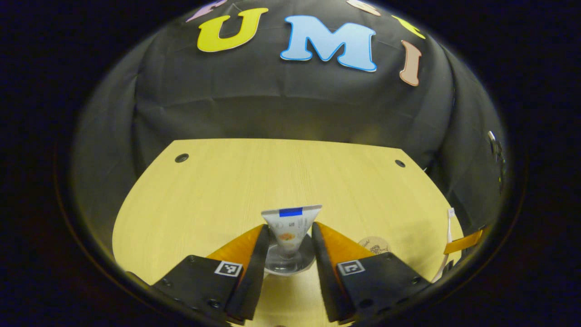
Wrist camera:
From the viewpoint of this photo, point (303, 157) is 53.7 cm away.
The camera's distance to point (363, 234) comes out to 27.6 cm.
Seen from the camera, point (280, 228) lies at a depth of 11.9 cm.
The estimated distance from point (312, 136) to point (303, 157) is 22.3 cm.
Point (312, 136) sits 70.7 cm from the camera.
Looking through the camera, point (178, 95) is about 49.4 cm away.
The distance separating point (280, 228) and point (178, 95) is roughly 84.2 cm.
